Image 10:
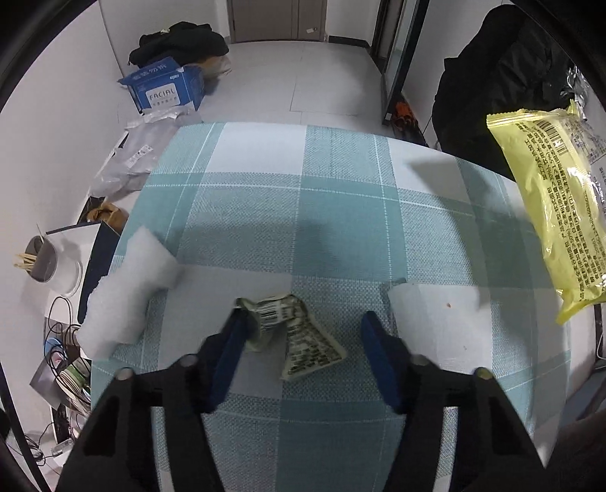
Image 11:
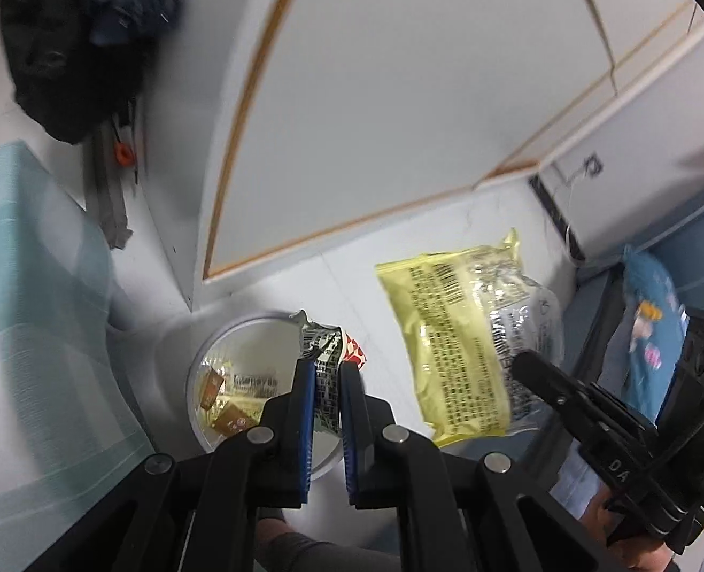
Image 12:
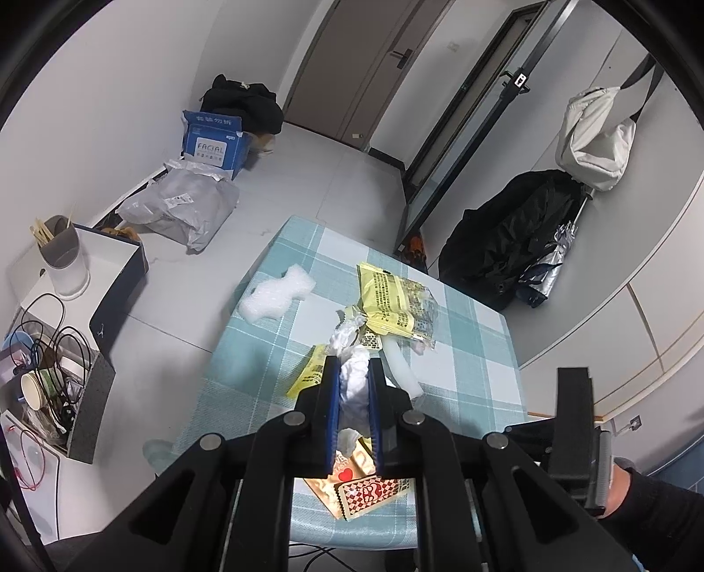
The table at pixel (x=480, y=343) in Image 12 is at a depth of 388mm.
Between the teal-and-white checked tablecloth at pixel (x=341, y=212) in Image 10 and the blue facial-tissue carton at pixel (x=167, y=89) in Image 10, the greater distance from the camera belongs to the blue facial-tissue carton.
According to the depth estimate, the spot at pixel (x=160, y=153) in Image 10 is 554mm from the camera.
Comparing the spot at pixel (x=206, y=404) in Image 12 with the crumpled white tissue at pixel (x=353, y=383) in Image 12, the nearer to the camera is the crumpled white tissue at pixel (x=353, y=383) in Image 12.
